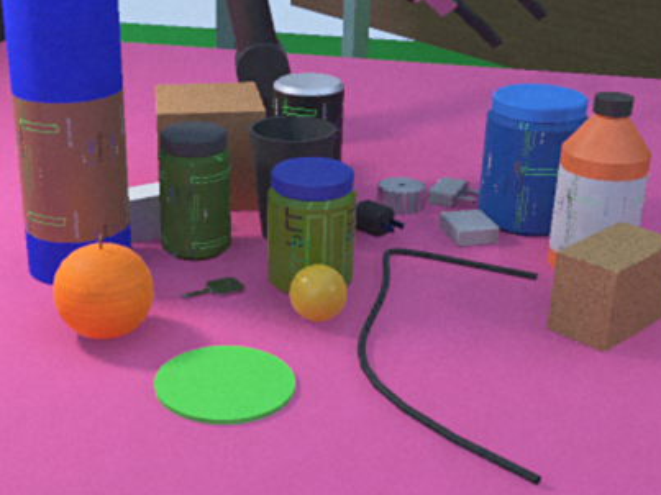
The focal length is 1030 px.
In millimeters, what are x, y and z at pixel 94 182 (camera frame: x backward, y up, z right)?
(-797, 51, -185)

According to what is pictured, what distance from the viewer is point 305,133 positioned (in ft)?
3.074

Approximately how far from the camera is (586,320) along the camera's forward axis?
762 mm

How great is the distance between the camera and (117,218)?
2.706 ft

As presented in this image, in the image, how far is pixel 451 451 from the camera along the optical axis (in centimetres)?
64.0

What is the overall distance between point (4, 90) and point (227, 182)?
62.4cm

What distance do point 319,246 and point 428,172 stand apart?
33.2 centimetres

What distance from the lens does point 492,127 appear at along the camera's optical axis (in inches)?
36.68

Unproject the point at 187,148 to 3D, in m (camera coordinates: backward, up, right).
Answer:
(-0.835, 0.081, -0.116)

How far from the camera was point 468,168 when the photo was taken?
3.667 feet

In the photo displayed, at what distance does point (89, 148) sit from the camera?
78.4 centimetres

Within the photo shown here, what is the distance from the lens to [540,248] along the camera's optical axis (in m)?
0.928

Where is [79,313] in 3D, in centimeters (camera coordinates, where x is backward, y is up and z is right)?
(-71.5, -4.7, -17.7)

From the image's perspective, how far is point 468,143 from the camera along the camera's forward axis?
1195 millimetres
